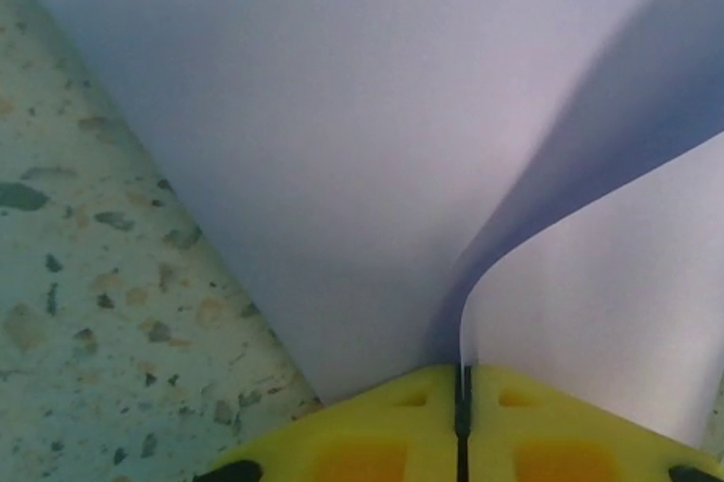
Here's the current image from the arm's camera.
Q1. the paper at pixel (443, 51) less than 0.1 metres from the end effector fingertips
(yes/no)
A1. Yes.

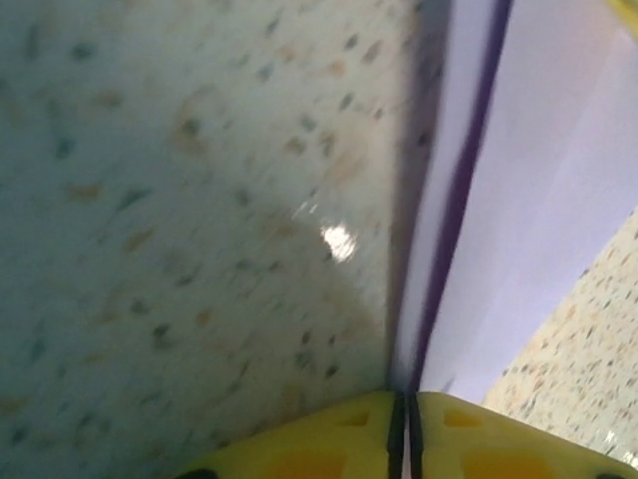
Q2. the paper at pixel (590, 119) less than 0.09 metres from the end effector fingertips
(yes/no)
A2. Yes.

